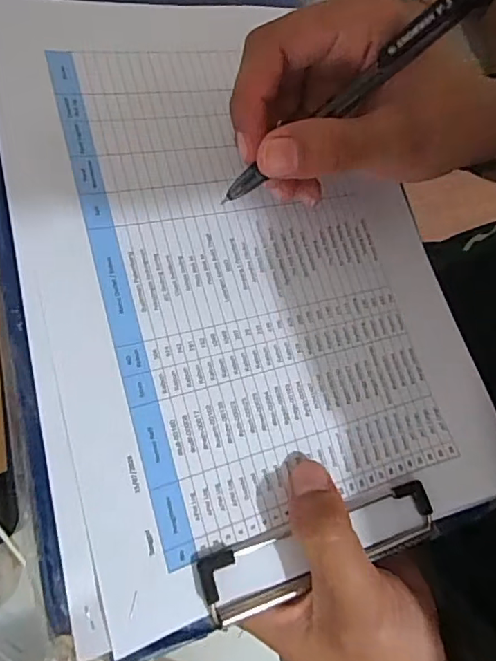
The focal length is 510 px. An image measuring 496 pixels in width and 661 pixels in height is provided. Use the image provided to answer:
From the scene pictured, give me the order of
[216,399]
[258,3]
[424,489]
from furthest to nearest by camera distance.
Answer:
[258,3]
[424,489]
[216,399]

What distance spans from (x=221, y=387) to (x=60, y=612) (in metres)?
0.106

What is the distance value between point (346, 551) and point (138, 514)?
83 mm

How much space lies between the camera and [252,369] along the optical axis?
0.802 feet

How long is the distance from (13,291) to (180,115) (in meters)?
0.128

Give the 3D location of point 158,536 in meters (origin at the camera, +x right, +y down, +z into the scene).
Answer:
(-0.038, 0.082, 0.211)

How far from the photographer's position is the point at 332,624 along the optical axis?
0.214m

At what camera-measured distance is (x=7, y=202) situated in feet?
0.682

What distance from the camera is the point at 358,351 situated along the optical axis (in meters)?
0.269

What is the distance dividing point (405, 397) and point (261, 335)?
0.084m

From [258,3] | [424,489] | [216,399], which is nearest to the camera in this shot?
[216,399]

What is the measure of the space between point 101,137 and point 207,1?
0.116 m

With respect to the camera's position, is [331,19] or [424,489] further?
[424,489]

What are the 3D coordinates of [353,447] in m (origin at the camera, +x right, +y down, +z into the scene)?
(0.049, 0.054, 0.256)

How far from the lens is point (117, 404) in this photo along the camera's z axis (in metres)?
0.216

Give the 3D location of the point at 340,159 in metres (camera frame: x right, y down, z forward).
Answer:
(0.037, -0.073, 0.208)

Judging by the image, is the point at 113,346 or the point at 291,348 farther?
the point at 291,348

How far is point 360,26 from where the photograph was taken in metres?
0.205

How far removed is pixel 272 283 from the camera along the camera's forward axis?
0.259 metres

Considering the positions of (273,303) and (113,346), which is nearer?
(113,346)

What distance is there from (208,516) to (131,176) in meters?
0.161

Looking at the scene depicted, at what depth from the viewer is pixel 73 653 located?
0.622 ft

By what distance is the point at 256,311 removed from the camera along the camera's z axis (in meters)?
0.252
